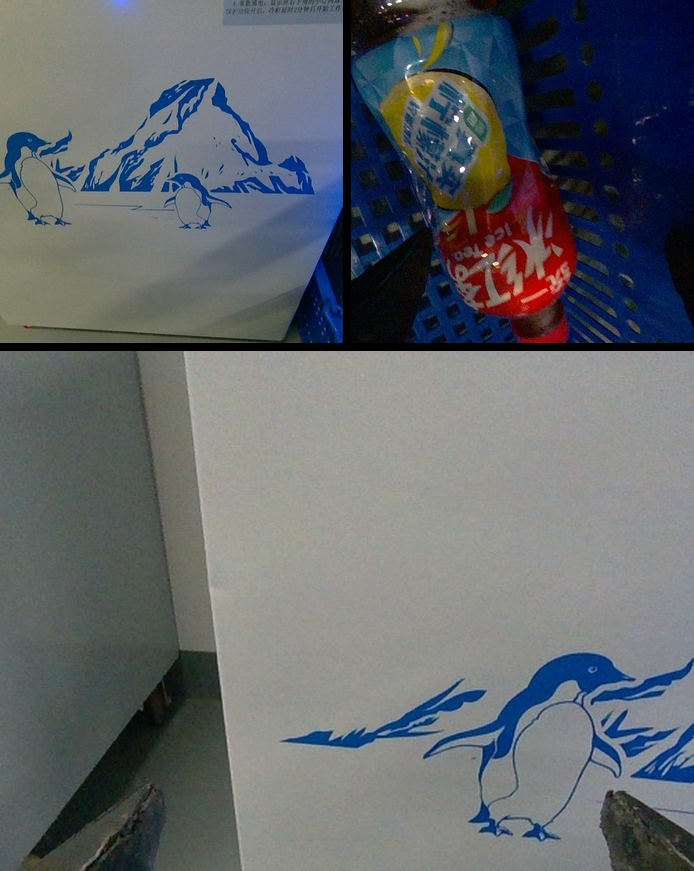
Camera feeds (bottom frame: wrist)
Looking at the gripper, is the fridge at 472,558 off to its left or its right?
right
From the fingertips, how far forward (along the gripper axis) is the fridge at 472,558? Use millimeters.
175 mm
